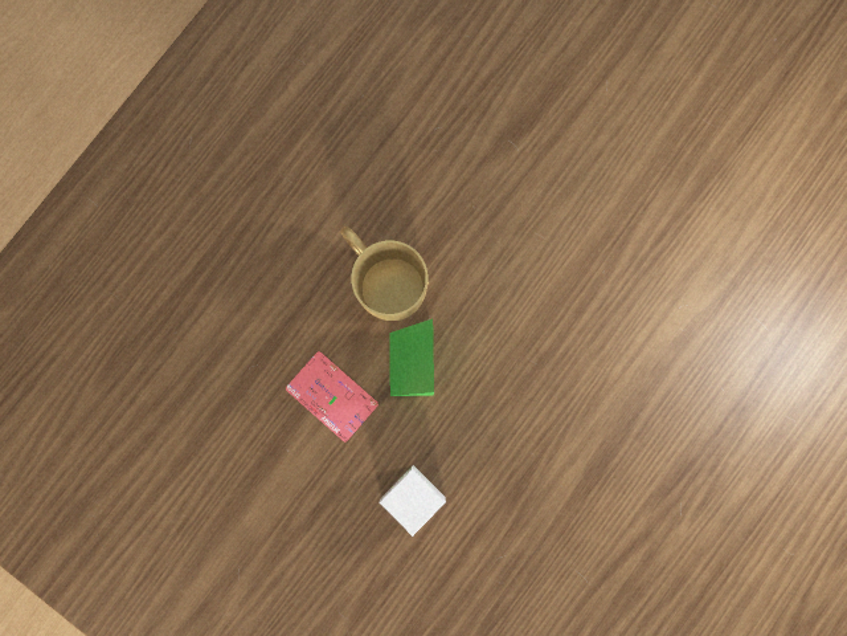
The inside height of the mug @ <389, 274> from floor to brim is 0.068 m.
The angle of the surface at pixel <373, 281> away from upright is 90°.
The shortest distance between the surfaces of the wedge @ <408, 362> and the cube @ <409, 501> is 0.072 m.
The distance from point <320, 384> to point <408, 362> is 0.112 m.
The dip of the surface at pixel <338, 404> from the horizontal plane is 0°.
